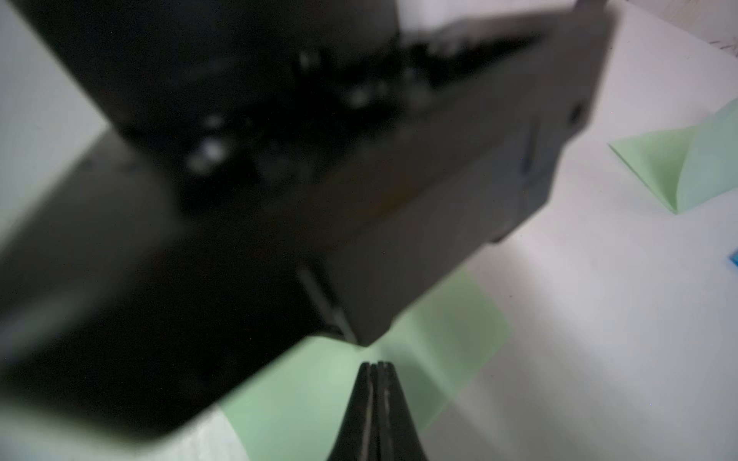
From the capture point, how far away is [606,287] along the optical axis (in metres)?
0.14

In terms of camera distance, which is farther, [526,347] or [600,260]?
[600,260]

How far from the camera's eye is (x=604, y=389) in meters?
0.12

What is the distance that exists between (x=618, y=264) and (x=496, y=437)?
0.12 m

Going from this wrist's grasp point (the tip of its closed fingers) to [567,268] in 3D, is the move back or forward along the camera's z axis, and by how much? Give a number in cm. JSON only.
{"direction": "forward", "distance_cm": 4.9}

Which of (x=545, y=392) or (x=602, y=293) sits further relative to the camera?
(x=602, y=293)

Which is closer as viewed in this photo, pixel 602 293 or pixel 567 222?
pixel 602 293

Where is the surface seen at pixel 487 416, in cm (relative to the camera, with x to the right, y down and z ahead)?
(4.9, 7.3, 10.7)

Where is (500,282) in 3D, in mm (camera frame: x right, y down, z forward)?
(68, 27, 137)

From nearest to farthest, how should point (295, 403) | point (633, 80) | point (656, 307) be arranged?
point (295, 403), point (656, 307), point (633, 80)

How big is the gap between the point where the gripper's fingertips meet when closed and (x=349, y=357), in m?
0.02

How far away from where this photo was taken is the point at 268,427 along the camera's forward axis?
10.1 centimetres

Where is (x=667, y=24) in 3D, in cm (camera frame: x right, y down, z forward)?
(40.4, -26.0, 35.0)

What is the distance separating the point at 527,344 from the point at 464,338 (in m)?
0.03

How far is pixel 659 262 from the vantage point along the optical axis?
0.15 meters

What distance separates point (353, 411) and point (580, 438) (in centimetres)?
10.3

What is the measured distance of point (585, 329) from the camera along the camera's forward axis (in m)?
0.13

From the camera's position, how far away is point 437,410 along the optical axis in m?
0.11

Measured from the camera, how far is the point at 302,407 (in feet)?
0.34

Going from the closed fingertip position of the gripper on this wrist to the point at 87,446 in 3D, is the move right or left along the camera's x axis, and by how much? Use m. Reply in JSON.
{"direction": "left", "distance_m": 0.104}

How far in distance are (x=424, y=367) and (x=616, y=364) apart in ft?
0.30

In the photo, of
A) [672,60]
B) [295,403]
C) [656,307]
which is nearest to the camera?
[295,403]

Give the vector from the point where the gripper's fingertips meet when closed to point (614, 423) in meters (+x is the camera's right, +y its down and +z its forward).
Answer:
(0.103, 0.027, 0.014)

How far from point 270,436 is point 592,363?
14.5 centimetres

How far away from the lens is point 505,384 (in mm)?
114

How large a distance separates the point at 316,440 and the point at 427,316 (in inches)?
2.61

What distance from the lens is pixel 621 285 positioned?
0.14 metres
